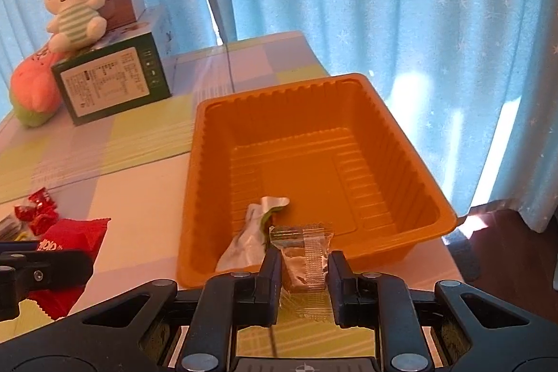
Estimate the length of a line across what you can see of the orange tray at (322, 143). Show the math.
Real size ≈ 21.6 cm
Opposite edges: (186, 188), (425, 166)
Size in pixels = √((425 - 186)² + (188 - 166)²) = 240 px
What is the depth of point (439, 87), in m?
0.899
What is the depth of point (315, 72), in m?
0.610
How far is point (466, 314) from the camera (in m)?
0.070
